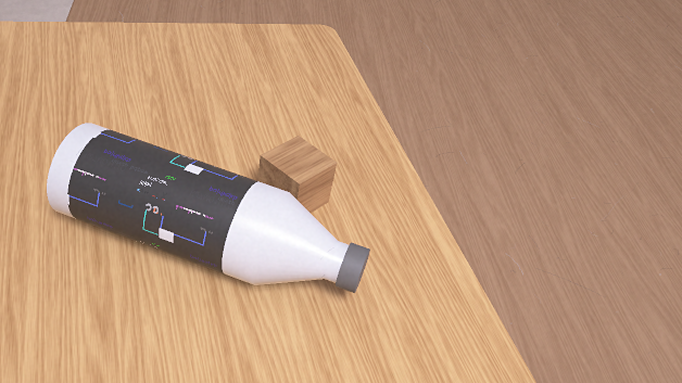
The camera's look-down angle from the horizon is 40 degrees.
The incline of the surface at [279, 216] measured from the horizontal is 29 degrees.
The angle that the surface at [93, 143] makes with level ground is 8 degrees.
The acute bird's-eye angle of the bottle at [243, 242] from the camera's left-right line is 18 degrees.
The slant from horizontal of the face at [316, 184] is 90 degrees.
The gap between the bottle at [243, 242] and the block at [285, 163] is 0.7 in.
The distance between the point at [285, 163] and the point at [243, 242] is 3.7 in.
